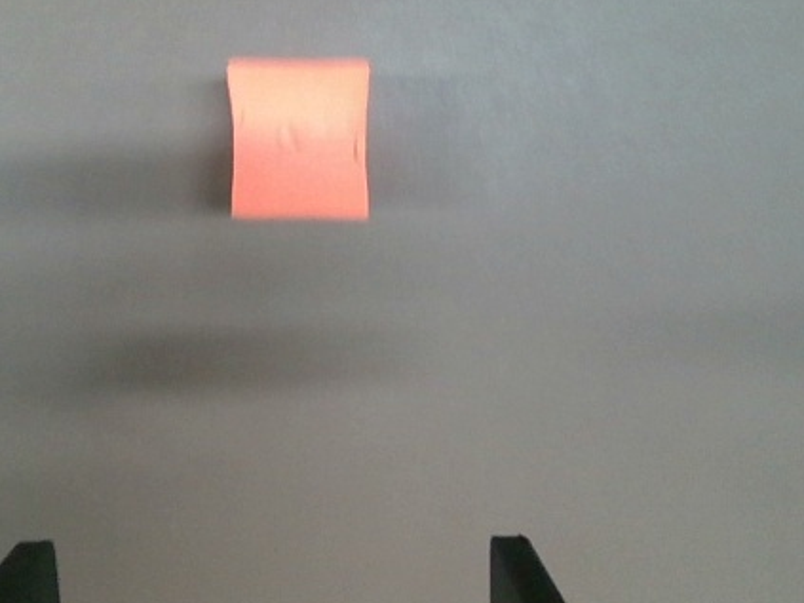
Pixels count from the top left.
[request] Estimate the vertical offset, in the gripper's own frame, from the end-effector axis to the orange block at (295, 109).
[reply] up 4.6 inches
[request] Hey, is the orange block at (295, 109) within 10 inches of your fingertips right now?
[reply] yes
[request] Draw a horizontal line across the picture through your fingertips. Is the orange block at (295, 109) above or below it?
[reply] above
